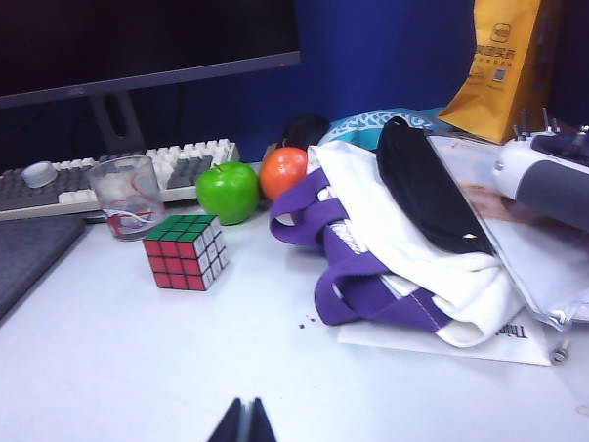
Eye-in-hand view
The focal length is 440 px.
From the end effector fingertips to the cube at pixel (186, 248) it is 0.344 m.
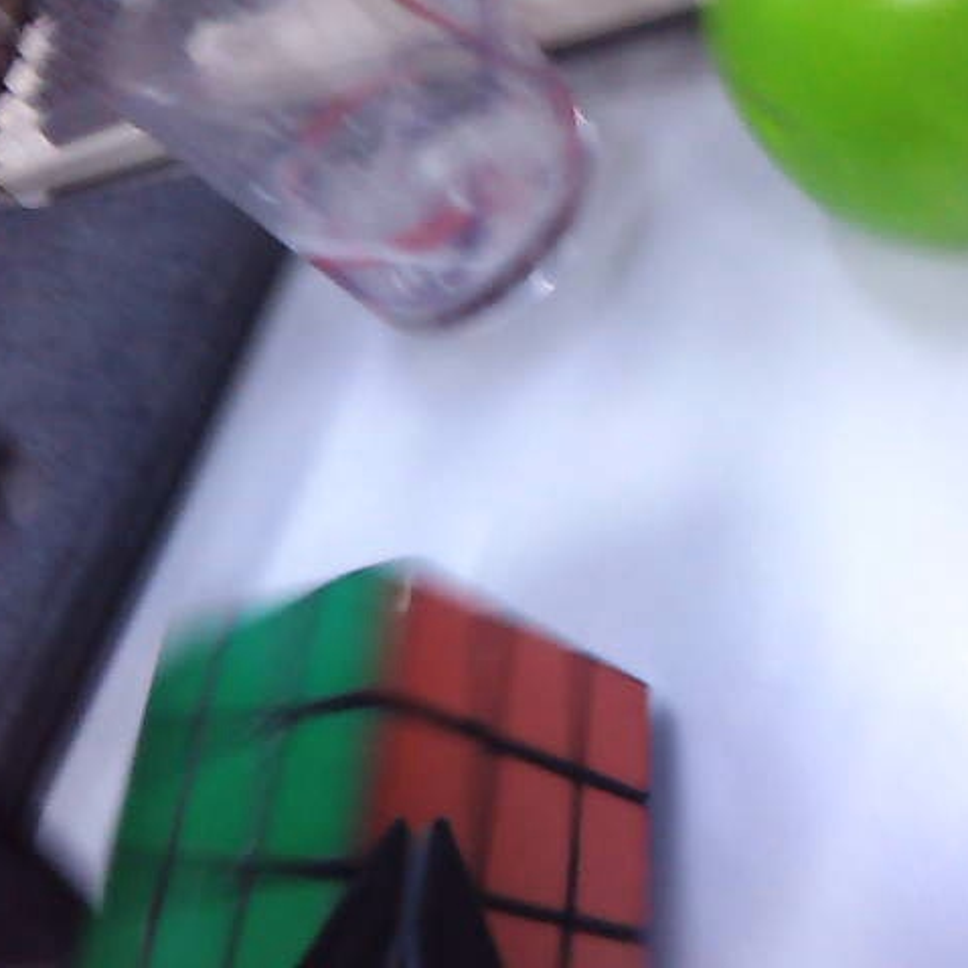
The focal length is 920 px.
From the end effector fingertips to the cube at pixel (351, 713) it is 0.020 m.
